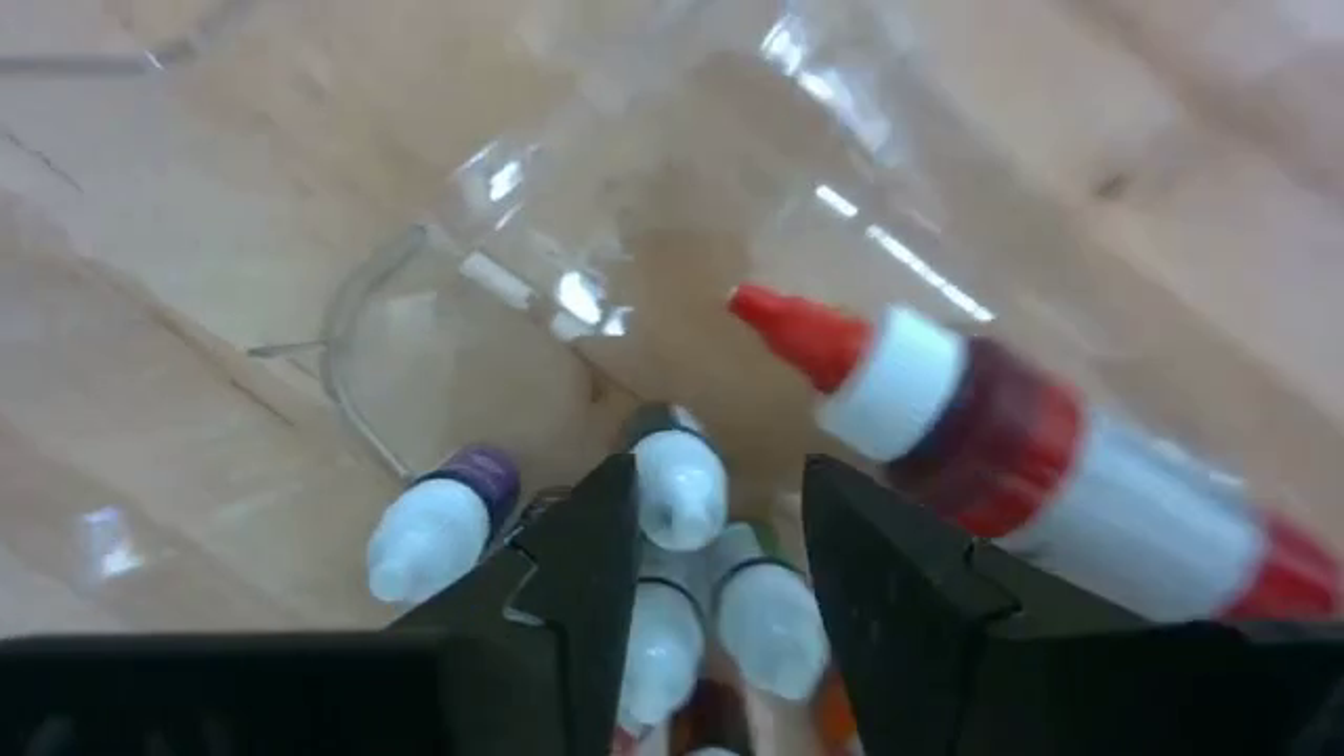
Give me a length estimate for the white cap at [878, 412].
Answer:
27mm.
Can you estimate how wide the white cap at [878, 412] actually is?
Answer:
16mm.
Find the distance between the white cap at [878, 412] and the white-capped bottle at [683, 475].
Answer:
36mm.
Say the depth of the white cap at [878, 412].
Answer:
119mm.
